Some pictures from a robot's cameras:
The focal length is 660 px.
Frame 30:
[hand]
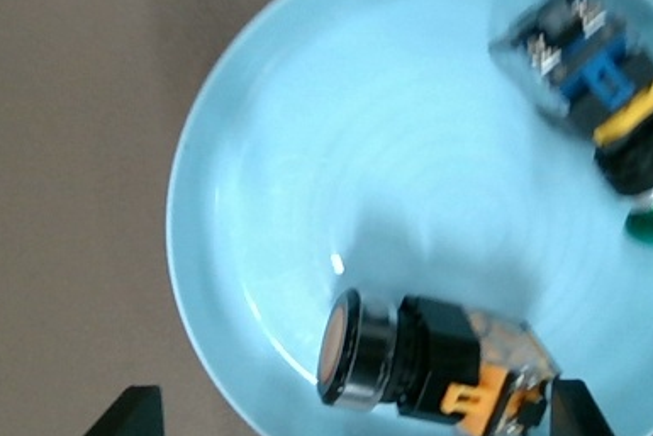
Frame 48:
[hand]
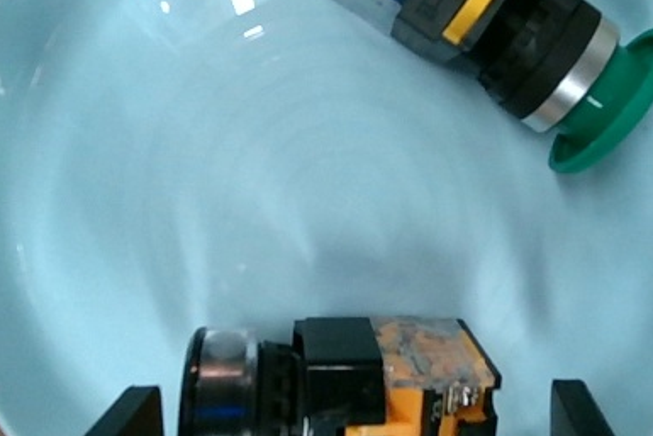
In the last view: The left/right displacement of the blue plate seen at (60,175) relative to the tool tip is 0.08 m to the left.
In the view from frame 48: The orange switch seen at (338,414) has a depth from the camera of 0.14 m.
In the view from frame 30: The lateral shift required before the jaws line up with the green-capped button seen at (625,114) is 0.07 m to the right.
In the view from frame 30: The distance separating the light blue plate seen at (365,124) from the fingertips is 0.09 m.
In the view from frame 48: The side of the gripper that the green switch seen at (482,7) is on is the right.
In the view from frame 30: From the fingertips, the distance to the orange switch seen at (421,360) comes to 0.03 m.
